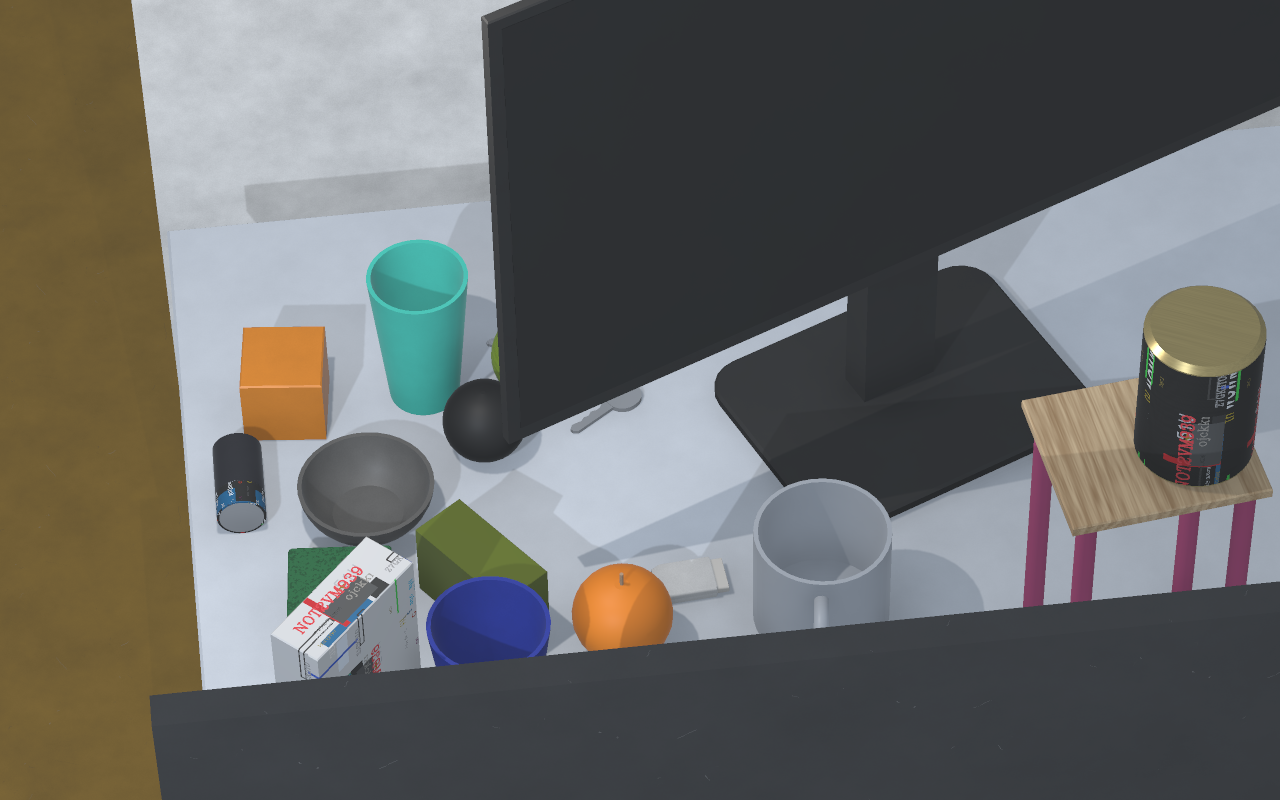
> Could you tell me how far apart the plug at (693, 578) and pixel (424, 573) really are?
0.18 metres
> I need the actual distance from the key at (614, 405) to the can at (1199, 385), not the on-screen one.
0.54 metres
> Measure the mug at (821, 557) to pixel (718, 666), straight line.
0.78 metres
> How much distance separates the camera from the can at (1199, 385)?
3.05 metres
> Estimate the camera's range to pixel (906, 104).
3.24 metres
> Estimate the distance between the camera and the plug at (693, 578).
3.35 metres
> Looking at this photo, what's the depth of the mug at (821, 557)?
3.37 metres
> For this image, determine the depth of pixel (718, 666).
2.60 metres
